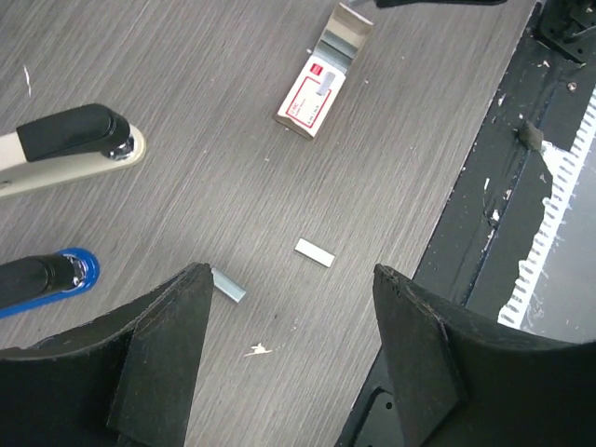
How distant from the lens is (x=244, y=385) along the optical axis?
309 millimetres

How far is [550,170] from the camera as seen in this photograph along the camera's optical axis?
15.39 inches

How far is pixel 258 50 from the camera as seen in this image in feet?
1.099

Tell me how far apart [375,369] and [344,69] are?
27.9 centimetres

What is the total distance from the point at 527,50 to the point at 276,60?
0.284 metres

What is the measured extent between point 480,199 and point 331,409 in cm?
25.1

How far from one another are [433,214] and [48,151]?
1.065ft

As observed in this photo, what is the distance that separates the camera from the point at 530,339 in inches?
2.83

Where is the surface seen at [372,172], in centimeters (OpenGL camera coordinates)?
(7.1, 5.0, -34.9)

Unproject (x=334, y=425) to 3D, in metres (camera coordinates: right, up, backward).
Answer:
(0.032, -0.177, -0.322)

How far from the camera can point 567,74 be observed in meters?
0.407

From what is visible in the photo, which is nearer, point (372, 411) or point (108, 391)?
point (108, 391)

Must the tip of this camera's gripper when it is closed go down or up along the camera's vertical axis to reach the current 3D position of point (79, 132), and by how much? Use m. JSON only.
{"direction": "up", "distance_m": 0.081}

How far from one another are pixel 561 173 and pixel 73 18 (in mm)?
497

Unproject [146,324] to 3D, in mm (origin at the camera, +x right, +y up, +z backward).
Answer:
(-36, -23, -86)

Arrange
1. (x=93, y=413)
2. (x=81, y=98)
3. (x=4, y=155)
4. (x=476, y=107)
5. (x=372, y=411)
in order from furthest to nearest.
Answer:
1. (x=476, y=107)
2. (x=372, y=411)
3. (x=81, y=98)
4. (x=4, y=155)
5. (x=93, y=413)

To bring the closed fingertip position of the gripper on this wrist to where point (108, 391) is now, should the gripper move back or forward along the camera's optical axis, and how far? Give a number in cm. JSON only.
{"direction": "back", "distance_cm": 8.2}

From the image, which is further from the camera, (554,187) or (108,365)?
(554,187)

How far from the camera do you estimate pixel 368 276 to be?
0.340 meters

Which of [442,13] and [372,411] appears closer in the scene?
[372,411]

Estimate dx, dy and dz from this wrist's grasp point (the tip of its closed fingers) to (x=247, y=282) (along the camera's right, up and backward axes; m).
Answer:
(-0.041, -0.031, -0.167)

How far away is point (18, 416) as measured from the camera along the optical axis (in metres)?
0.051

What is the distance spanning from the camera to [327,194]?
1.108 ft

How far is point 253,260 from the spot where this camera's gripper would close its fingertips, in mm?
174

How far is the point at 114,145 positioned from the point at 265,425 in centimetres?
25.6

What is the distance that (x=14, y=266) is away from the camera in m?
0.227

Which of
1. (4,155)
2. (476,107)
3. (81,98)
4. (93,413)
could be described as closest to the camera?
(93,413)
